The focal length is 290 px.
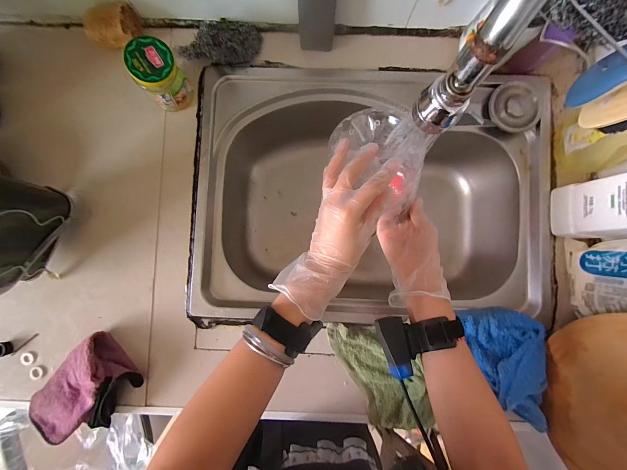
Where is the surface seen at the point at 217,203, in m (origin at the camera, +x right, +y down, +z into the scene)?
(-0.164, -0.054, 0.500)

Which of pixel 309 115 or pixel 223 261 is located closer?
pixel 223 261

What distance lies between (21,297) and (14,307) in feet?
0.062

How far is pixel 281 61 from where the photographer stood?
511 millimetres

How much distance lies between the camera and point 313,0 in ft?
1.344

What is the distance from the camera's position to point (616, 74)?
27.1 cm

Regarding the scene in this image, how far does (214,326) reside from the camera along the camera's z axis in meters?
0.473

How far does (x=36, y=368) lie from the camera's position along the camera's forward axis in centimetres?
46.9

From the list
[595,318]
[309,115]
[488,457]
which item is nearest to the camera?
[488,457]

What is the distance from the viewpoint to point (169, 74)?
422 mm

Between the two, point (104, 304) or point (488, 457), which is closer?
point (488, 457)

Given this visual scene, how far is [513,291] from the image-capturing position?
0.489 m

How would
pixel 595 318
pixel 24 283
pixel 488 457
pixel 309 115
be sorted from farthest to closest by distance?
pixel 309 115
pixel 24 283
pixel 595 318
pixel 488 457

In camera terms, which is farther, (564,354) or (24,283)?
(24,283)

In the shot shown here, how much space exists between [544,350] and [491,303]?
9.3 cm

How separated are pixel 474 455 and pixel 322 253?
255 mm

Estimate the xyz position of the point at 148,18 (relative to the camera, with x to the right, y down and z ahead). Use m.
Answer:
(-0.286, -0.375, 0.505)

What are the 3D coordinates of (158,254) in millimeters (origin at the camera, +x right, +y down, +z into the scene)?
(-257, 33, 484)

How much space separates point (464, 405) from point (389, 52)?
564 mm

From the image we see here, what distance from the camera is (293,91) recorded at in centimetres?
49.9

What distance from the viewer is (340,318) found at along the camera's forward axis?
0.465m

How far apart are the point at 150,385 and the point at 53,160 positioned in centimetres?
43.0

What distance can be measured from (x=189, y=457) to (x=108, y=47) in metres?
0.603
